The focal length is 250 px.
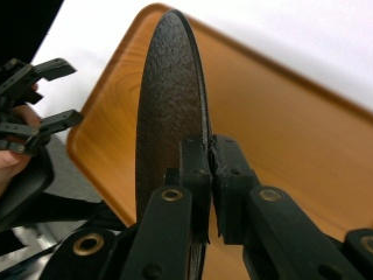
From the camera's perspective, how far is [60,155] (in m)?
1.20

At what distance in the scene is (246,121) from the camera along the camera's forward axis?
0.29 meters

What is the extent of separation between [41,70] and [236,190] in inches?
11.31

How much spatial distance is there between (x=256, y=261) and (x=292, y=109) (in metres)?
0.23

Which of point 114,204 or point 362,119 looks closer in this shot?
point 362,119

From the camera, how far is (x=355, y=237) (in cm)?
5.7

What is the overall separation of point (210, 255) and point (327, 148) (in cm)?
17.0

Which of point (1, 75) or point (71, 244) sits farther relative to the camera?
point (1, 75)

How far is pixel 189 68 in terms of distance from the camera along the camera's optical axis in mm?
126

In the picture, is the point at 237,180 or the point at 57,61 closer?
the point at 237,180

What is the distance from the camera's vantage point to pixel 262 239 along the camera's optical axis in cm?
6.3

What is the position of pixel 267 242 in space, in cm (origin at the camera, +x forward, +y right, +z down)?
(6.1, 1.9, 2.4)

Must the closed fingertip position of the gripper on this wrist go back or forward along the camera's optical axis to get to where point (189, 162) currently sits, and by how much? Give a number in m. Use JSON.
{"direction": "back", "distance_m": 0.026}

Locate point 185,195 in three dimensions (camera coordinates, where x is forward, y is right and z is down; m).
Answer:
(0.071, 0.000, 0.015)

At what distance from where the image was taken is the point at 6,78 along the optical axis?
11.29 inches

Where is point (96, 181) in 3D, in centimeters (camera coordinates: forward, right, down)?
(37.1, -13.3, 6.1)

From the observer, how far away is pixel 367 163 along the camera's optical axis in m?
0.23

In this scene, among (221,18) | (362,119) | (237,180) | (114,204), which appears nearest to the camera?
(237,180)

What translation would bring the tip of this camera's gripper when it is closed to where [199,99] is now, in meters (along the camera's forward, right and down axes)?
(0.002, -0.002, -0.025)

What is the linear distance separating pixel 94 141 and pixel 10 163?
0.12 m

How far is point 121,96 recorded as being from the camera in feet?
1.21

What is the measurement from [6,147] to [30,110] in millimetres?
78

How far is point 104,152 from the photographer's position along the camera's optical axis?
1.219 ft

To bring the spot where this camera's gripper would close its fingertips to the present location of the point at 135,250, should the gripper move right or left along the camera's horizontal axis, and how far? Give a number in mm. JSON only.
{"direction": "left", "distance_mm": 19}

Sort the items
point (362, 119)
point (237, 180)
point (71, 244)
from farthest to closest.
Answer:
point (362, 119), point (237, 180), point (71, 244)

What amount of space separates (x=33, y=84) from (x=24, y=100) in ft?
0.12

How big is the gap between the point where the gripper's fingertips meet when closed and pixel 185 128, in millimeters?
30
